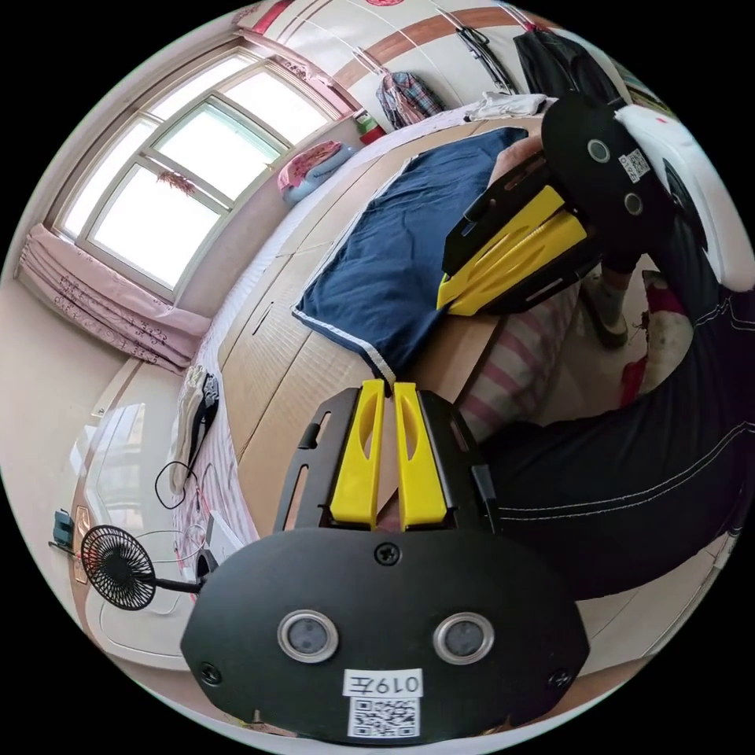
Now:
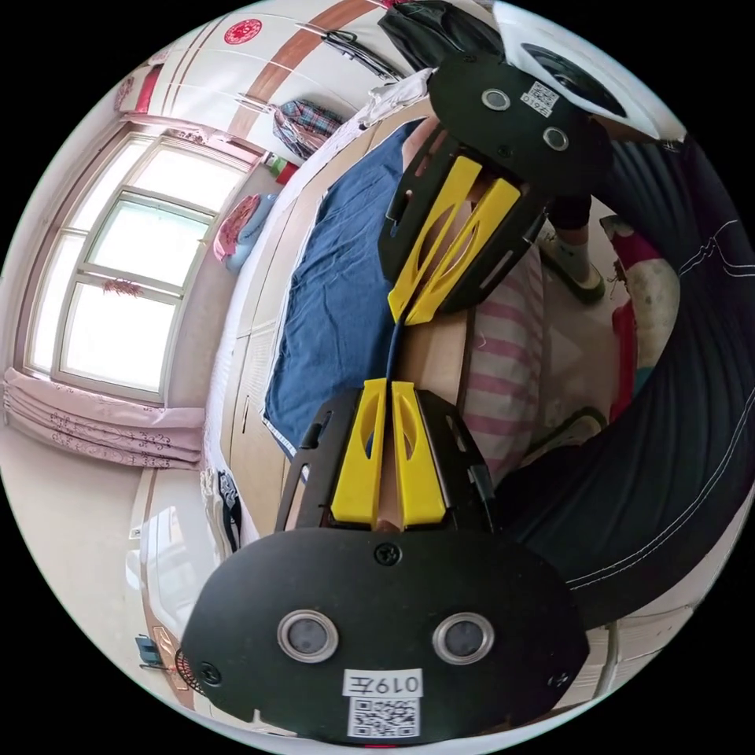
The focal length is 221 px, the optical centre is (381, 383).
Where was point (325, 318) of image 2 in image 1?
[397, 233]
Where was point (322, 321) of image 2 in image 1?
[393, 234]
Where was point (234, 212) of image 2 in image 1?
[311, 150]
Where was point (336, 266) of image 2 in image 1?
[419, 202]
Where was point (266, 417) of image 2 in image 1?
[294, 309]
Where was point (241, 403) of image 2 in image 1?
[261, 309]
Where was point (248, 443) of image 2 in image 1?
[256, 342]
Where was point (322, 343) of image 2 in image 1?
[388, 248]
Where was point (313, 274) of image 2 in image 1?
[392, 205]
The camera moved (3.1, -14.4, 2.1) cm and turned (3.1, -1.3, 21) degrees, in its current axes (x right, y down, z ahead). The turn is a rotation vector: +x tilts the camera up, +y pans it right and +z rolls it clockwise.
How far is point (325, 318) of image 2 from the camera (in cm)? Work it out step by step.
Same point in image 1: (397, 233)
Lens distortion: too large to triangulate
Estimated depth: about 34.4 cm
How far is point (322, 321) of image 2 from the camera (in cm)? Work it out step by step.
Same point in image 1: (393, 234)
Lens distortion: too large to triangulate
Estimated depth: about 34.9 cm
